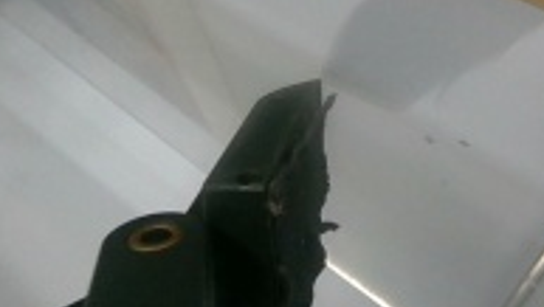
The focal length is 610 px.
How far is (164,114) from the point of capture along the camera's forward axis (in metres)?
0.276

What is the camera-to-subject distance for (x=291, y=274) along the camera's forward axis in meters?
0.084

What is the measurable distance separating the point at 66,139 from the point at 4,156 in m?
0.024

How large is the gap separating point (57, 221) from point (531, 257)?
176mm

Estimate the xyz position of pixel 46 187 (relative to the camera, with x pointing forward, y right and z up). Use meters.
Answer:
(0.264, -0.086, -0.012)

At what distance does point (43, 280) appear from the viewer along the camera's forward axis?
23.6cm

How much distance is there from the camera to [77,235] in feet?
0.810

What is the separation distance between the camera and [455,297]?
0.206m

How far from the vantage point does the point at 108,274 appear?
0.070m

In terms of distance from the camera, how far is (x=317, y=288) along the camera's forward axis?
0.713ft

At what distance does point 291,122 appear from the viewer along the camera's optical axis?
92mm

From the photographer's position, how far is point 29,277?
239 mm

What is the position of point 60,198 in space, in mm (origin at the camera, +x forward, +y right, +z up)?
(259, -79, -17)

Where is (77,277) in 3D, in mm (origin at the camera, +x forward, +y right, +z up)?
(235, -66, -43)
